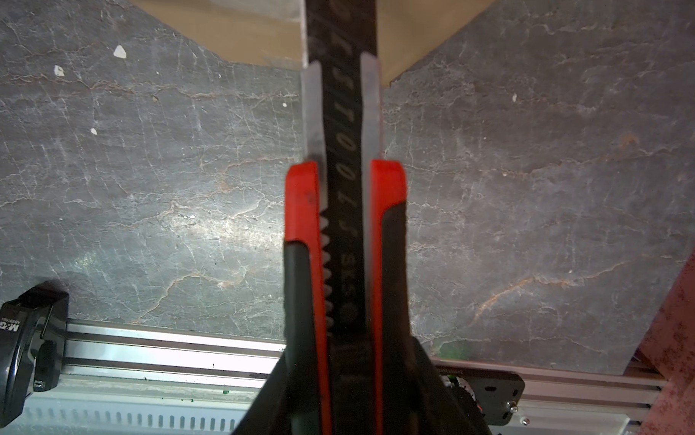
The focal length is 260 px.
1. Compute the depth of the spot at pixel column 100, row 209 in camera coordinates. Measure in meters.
Close to 0.225 m.
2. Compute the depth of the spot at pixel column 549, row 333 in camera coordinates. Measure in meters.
Close to 0.311 m.
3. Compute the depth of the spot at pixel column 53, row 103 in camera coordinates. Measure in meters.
Close to 0.198 m.
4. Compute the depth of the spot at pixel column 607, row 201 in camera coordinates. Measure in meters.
Close to 0.265 m.
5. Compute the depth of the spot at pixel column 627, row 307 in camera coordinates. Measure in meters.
Close to 0.309 m.
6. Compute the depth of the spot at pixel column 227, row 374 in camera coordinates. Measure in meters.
Close to 0.289 m.
